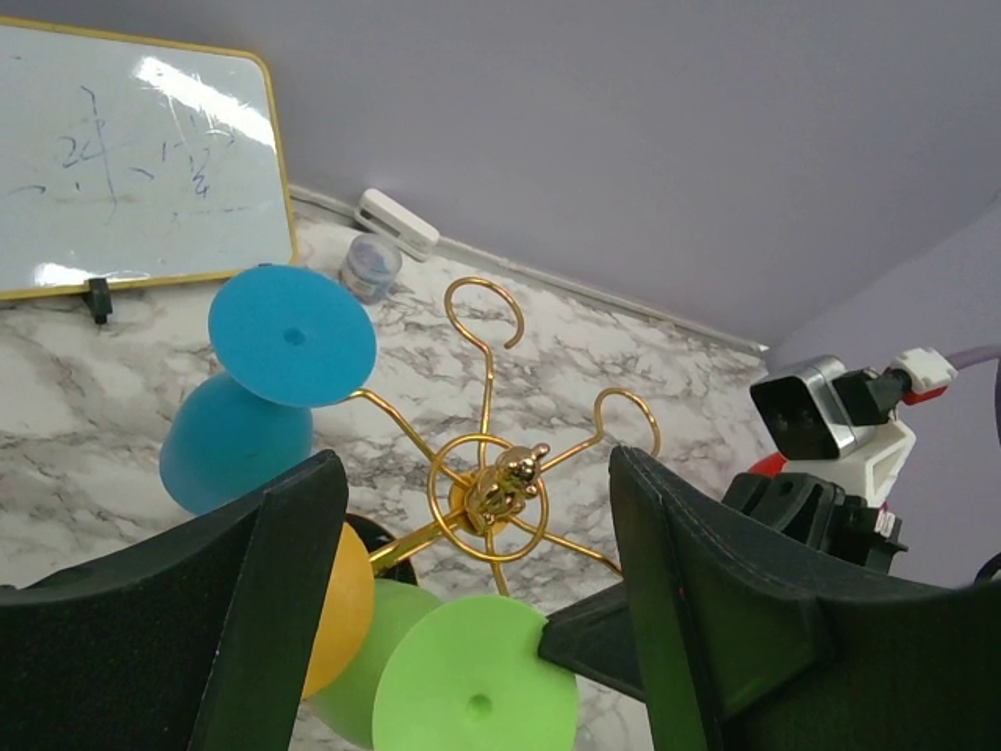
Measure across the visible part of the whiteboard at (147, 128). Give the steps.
Real span ≈ 21.2 cm
Endpoints: (147, 39), (147, 283)
Span in pixels = 283 − 39 = 244 px
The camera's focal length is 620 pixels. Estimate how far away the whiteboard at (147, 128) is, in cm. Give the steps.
Depth = focal length × real span / span in pixels = 620 × 21.2 / 244 = 53.9 cm
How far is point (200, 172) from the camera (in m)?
0.567
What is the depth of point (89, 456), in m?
0.480
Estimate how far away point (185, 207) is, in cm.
56.0
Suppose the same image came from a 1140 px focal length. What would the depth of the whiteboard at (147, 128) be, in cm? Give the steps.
Depth = focal length × real span / span in pixels = 1140 × 21.2 / 244 = 99.0 cm
